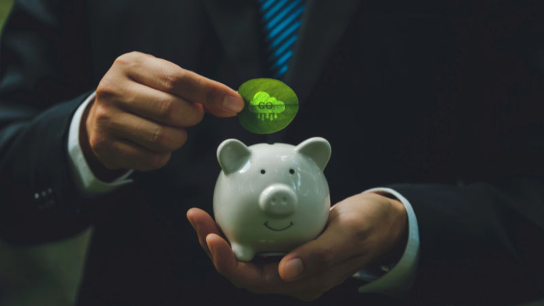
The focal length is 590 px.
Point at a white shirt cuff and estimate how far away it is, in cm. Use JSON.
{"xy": [403, 265], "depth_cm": 45.9}
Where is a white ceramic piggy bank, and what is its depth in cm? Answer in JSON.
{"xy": [270, 196], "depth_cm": 38.3}
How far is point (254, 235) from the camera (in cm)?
40.0
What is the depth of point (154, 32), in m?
0.55
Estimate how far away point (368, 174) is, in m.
0.53
